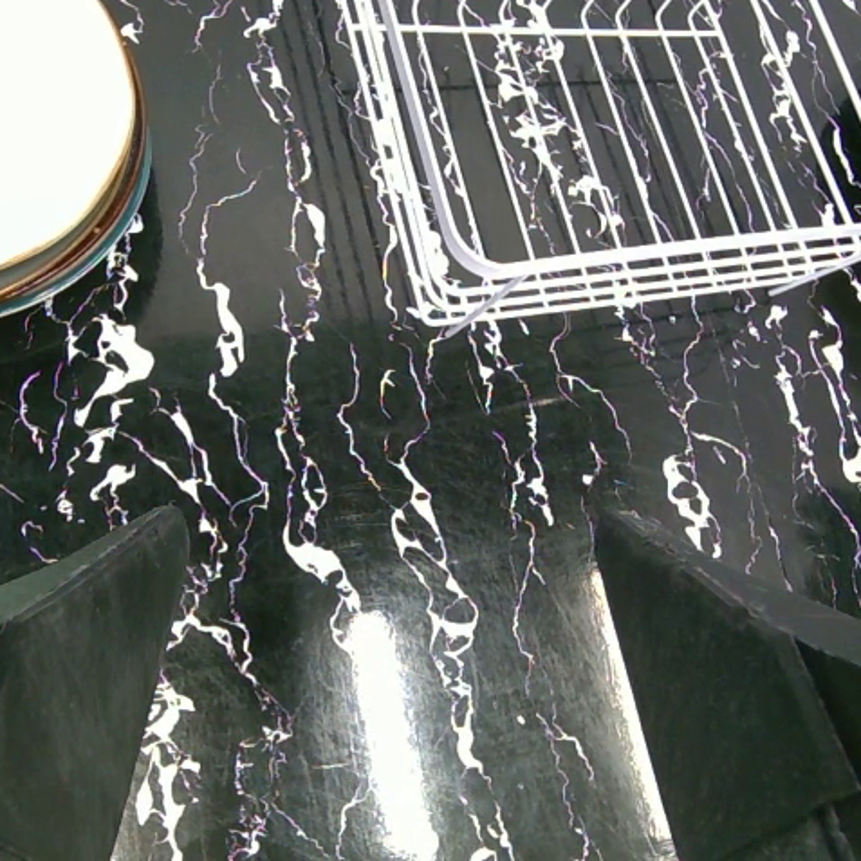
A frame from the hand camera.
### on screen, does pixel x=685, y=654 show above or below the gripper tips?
Pixel x=685, y=654 appears below the gripper tips in the photo.

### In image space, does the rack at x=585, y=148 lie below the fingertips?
No.

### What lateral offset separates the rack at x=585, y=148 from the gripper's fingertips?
Measured sideways from the fingers, the position of the rack is 4.7 inches to the right.

